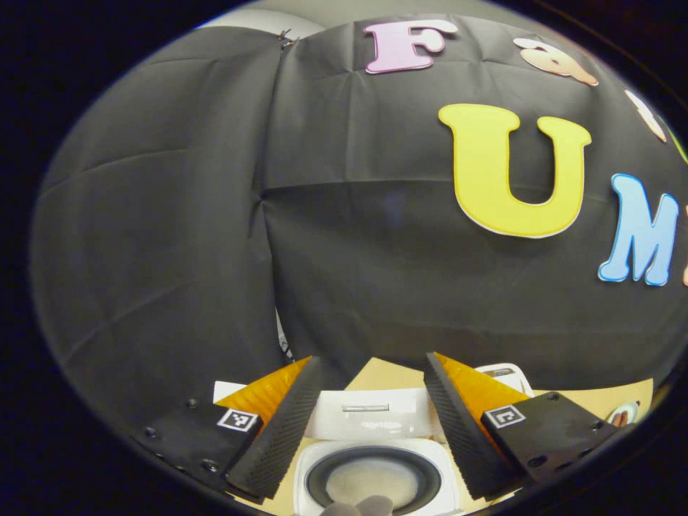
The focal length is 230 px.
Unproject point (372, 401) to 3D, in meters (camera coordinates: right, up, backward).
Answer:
(0.016, -0.110, -0.126)

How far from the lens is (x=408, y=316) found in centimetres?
59.0

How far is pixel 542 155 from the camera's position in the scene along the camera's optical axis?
30.8cm

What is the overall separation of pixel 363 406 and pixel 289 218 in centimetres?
63.6

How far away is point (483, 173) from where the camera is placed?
39.3 cm

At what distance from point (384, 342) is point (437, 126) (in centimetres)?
69.2

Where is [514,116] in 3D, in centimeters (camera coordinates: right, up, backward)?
(35.7, 36.2, -30.0)

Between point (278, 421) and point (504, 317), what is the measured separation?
59.7 centimetres

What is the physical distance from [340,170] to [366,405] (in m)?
0.578

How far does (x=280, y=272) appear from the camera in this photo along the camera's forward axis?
2.488ft

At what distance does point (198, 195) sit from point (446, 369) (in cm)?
66.6

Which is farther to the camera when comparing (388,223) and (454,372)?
(388,223)

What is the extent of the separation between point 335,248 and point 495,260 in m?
0.420

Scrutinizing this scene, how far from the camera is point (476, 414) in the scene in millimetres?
62

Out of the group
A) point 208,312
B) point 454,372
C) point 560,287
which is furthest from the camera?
point 208,312

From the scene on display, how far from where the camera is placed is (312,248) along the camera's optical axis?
672 millimetres

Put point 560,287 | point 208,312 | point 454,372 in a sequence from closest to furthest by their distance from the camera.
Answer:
1. point 454,372
2. point 560,287
3. point 208,312

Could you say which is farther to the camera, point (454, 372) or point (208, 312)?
point (208, 312)

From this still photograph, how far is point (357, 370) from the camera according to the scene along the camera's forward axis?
2.476 feet

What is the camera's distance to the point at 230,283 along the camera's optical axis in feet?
2.064

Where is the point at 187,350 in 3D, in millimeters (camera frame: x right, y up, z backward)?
(-464, -293, -497)

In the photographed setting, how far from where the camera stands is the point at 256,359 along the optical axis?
70.3 cm
